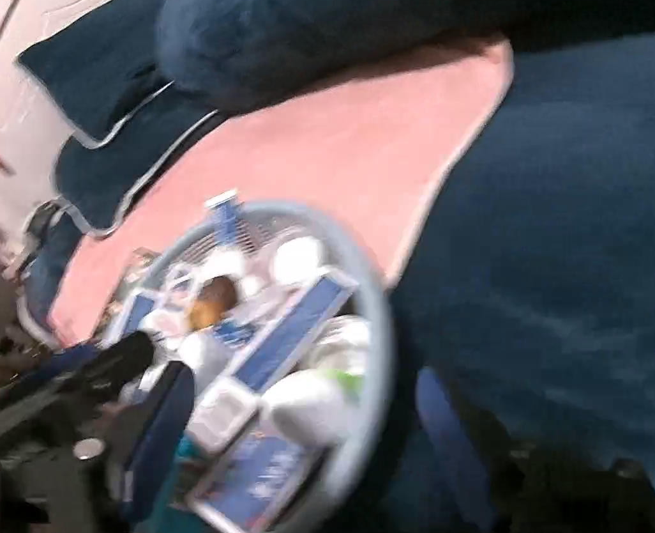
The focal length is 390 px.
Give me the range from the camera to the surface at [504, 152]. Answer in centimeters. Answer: 29.9
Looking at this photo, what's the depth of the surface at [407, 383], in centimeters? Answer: 23.5
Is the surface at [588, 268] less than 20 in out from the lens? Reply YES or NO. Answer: YES
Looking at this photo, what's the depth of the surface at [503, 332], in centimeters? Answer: 21.8
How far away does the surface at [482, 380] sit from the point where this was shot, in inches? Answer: 8.3
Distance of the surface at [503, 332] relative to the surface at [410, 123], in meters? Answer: 0.250
